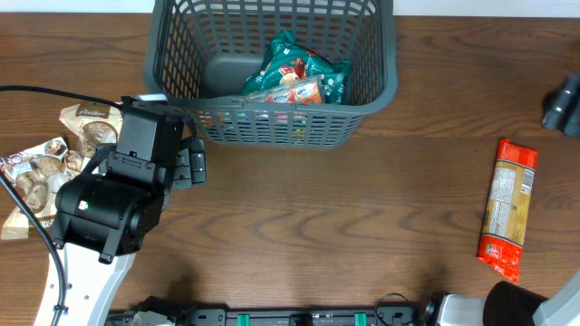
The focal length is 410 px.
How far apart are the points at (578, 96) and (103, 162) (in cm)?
58.8
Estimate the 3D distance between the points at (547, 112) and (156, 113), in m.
0.45
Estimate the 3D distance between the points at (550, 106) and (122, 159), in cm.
49.4
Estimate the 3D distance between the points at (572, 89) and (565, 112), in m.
0.03
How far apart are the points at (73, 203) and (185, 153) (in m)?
0.19
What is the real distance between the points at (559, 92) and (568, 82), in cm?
1.4
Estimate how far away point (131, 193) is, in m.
0.39
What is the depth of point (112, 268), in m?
0.38
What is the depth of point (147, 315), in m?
0.66
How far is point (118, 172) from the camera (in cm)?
43.4
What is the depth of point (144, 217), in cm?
39.9
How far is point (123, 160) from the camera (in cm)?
43.0
